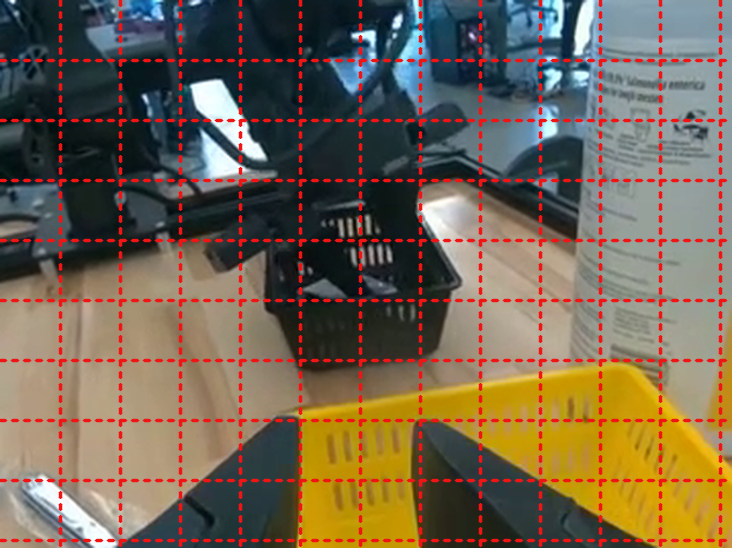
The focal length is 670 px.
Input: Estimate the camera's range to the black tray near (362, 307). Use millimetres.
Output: Roughly 385 mm
